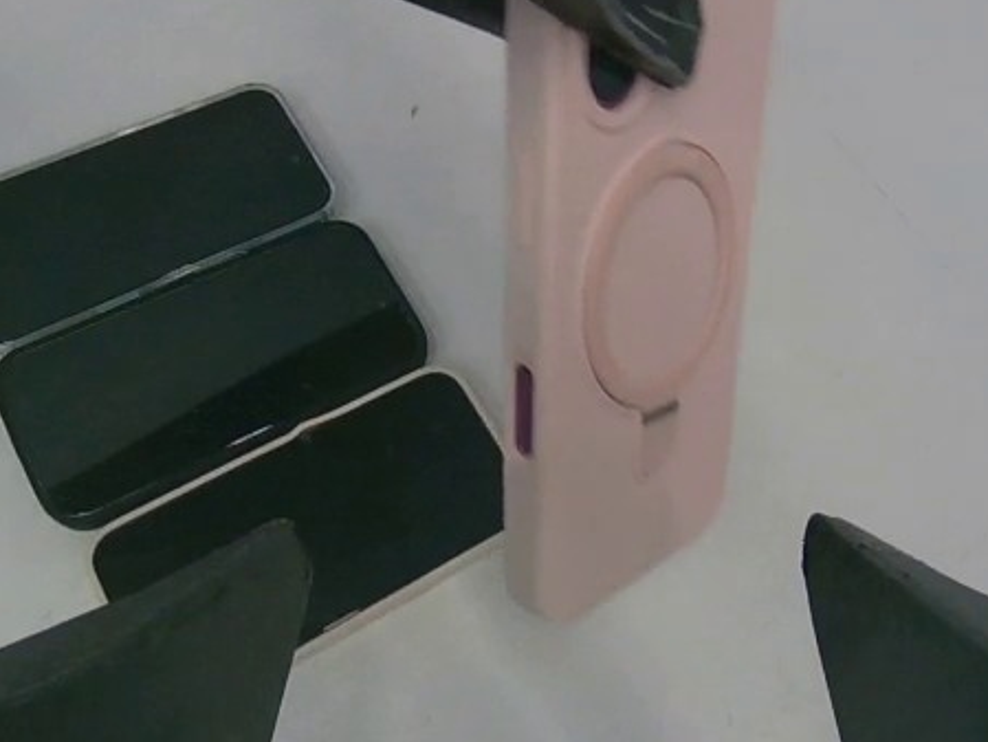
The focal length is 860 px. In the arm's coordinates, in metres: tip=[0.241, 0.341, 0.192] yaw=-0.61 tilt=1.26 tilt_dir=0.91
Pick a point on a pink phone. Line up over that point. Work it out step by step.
Pink phone: at (632, 197)
Spot straight below the gripper: (533, 580)
Offset right in the image ≈ 0.013 m
Offset up in the image ≈ 0.064 m
Image right, in the arm's axes = (cos(yaw), sin(yaw)) = (cos(-0.61), sin(-0.61)) = (0.820, -0.573)
Image up, in the arm's axes = (-sin(yaw), cos(yaw)) = (0.573, 0.820)
Move = offset right * image right + offset up * image up = 0.013 * (0.820, -0.573) + 0.064 * (0.573, 0.820) = (0.047, 0.045) m
Goal = tip + move = (0.241, 0.341) + (0.047, 0.045) = (0.288, 0.386) m
Length of the move = sqrt(0.047^2 + 0.045^2) = 0.065 m
Already lined up (within 0.02 m)? 0.065 >= 0.02, so no
